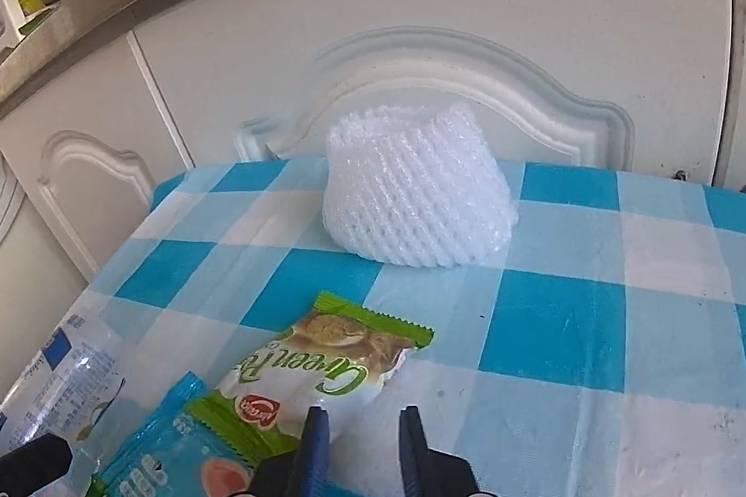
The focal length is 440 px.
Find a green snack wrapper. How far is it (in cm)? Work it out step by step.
Location: (332, 361)
Opposite edges: (279, 335), (350, 418)
Size in the image = √((350 - 279)² + (418 - 335)²) = 109 px
True size ≈ 4.1 cm
Depth = focal length · true size / size in the image = 440 · 4.1 / 109 = 16.6 cm
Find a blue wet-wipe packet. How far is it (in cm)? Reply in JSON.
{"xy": [173, 468], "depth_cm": 14.0}
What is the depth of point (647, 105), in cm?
19.5
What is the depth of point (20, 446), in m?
0.125
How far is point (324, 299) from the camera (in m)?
0.185
